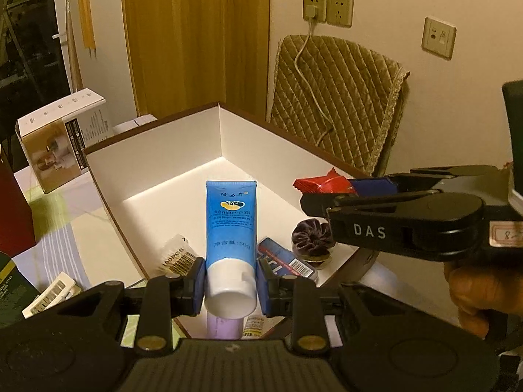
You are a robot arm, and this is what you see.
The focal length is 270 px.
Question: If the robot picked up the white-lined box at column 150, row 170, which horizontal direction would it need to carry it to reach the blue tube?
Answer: right

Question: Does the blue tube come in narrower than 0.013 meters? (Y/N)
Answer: N

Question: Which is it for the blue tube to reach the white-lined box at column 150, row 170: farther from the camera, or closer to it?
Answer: farther

